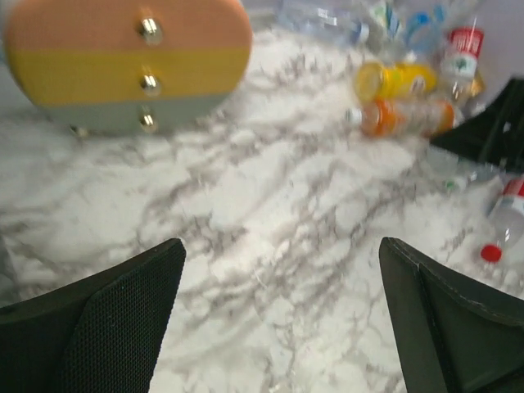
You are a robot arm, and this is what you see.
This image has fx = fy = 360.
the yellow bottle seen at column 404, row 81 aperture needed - 54 mm
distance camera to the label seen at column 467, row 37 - 673 mm
